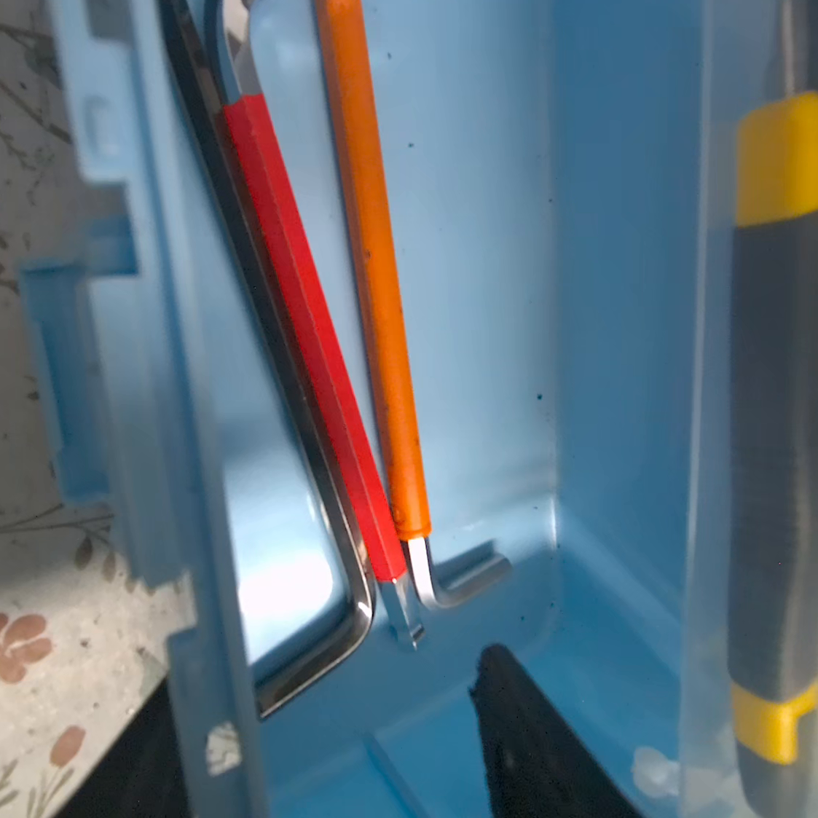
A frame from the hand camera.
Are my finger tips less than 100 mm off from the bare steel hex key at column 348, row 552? Yes.
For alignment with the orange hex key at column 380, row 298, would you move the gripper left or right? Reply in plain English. Aligning the TCP with the orange hex key at column 380, row 298 requires a shift to the right.
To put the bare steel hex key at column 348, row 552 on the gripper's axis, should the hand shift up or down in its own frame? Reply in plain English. In gripper coordinates, pointing straight at the bare steel hex key at column 348, row 552 requires the gripper to move down.
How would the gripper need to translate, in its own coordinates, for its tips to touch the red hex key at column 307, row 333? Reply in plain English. Relative to the gripper's fingertips, the red hex key at column 307, row 333 is positioned 8 mm to the left, 43 mm up and 63 mm forward.
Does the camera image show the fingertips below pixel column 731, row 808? No.
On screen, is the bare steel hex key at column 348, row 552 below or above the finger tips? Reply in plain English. In the picture, the bare steel hex key at column 348, row 552 is above the finger tips.
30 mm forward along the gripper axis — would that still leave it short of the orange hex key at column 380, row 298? Yes.
